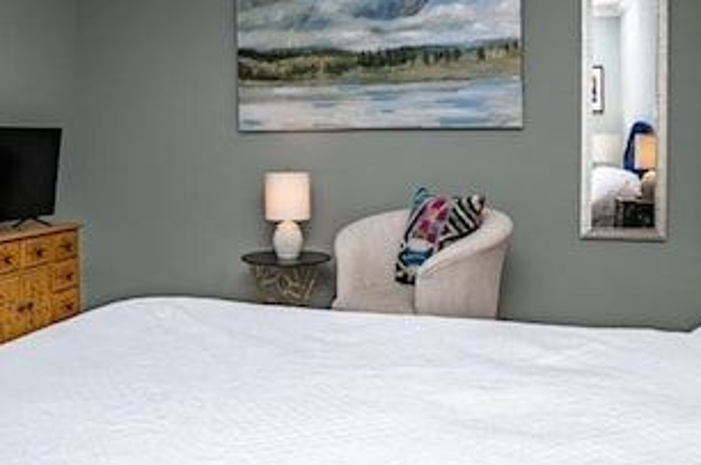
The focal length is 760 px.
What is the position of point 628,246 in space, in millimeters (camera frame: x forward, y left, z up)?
(4189, -1513, -63)

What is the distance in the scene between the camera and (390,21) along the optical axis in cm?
430

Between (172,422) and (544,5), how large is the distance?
140 inches

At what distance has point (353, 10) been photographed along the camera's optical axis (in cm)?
435

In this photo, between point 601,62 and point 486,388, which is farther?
point 601,62

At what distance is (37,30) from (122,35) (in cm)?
55

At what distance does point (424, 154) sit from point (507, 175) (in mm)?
479

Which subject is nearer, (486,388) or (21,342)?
(486,388)

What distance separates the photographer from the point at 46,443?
1.12 m

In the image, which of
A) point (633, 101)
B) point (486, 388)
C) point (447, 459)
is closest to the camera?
point (447, 459)

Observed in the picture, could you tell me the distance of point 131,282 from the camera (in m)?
4.92

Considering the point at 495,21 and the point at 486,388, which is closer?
the point at 486,388

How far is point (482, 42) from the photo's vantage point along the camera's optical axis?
4182 mm

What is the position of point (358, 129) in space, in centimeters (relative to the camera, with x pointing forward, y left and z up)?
(443, -4, 62)

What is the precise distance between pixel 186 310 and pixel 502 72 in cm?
278

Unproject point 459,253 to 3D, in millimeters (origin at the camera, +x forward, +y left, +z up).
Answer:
(3396, -480, -82)

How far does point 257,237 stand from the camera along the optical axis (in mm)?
4679

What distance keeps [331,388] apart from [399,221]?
2.78 metres

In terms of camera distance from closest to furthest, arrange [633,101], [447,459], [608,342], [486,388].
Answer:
[447,459]
[486,388]
[608,342]
[633,101]

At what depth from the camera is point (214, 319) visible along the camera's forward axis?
192 centimetres

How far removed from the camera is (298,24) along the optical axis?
4.45 meters

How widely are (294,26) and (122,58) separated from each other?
1.19m

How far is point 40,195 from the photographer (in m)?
4.07
